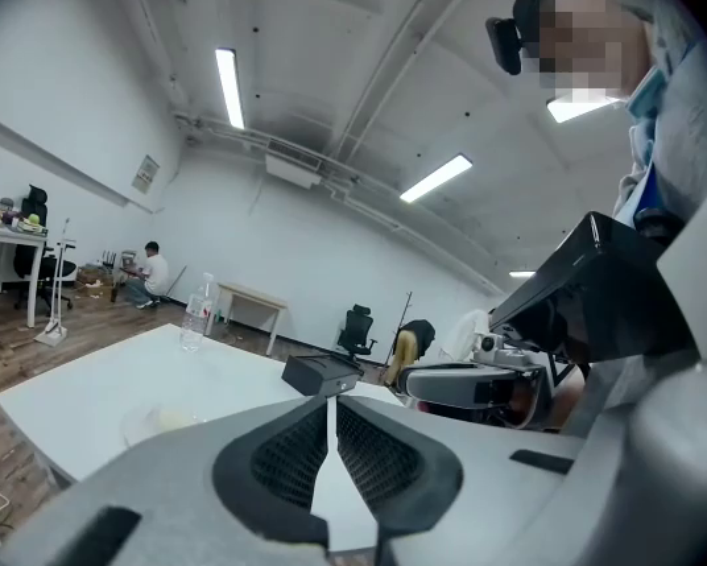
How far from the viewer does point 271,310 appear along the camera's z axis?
329.2cm

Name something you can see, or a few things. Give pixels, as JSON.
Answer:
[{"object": "plate", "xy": [158, 422]}, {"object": "water bottle", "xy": [198, 313]}]

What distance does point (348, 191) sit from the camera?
3.26 m

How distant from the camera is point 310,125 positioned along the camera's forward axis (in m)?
2.69

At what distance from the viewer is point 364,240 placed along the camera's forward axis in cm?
383.8

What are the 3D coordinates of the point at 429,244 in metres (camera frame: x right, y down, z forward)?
(1.467, -0.747, 3.778)

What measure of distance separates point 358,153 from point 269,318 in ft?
10.83

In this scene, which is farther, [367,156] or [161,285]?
[367,156]

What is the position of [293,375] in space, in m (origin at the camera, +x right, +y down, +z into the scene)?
(-0.163, 0.256, 0.497)

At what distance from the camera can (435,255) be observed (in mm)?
4210

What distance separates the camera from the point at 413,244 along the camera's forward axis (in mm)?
4182

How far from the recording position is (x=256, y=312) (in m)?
3.21

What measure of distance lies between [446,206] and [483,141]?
1769 mm

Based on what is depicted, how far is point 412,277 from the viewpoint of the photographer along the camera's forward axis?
163.32 inches

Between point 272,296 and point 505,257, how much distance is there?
580.9cm

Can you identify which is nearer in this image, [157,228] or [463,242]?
[157,228]

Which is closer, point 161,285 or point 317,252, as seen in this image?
point 161,285

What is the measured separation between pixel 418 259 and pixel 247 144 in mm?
4053
